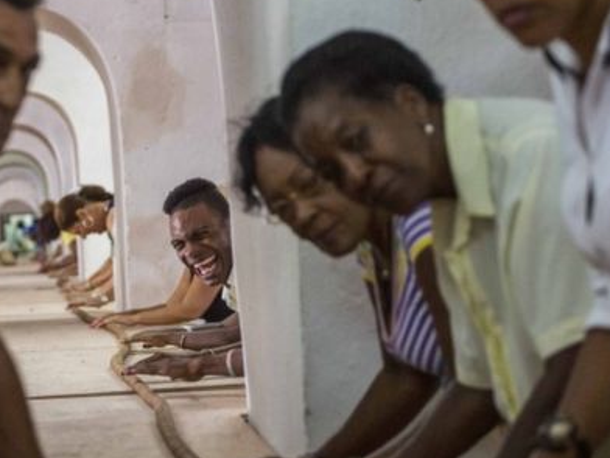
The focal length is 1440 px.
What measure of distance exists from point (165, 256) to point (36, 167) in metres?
22.2

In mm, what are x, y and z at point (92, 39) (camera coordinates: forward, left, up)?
(10622, 1569, 1398)

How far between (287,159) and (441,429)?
0.74 metres

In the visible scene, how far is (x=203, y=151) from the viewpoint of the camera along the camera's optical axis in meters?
10.5

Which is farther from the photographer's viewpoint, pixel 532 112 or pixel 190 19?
pixel 190 19

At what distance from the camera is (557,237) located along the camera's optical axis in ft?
7.82

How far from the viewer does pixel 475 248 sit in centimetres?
257

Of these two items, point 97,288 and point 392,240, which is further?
point 97,288

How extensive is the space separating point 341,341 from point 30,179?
3452cm

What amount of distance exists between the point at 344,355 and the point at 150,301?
6895 millimetres

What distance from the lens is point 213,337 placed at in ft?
22.7

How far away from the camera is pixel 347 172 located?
8.22 ft

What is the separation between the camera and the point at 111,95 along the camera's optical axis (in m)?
10.8

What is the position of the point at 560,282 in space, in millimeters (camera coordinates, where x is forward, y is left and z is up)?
(2393, -419, -88)

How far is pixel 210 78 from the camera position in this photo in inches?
411

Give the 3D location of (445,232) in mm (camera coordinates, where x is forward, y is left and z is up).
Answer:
(2588, -250, -7)

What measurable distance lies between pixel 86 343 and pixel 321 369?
16.3ft

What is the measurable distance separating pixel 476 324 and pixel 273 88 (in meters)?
1.55

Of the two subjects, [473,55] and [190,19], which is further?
[190,19]

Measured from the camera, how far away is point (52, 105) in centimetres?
1767

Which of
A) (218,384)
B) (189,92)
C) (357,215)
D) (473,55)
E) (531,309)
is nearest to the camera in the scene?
(531,309)

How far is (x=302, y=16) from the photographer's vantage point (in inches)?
146

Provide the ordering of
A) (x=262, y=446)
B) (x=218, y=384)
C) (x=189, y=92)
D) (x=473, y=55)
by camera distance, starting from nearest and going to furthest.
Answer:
(x=473, y=55) < (x=262, y=446) < (x=218, y=384) < (x=189, y=92)
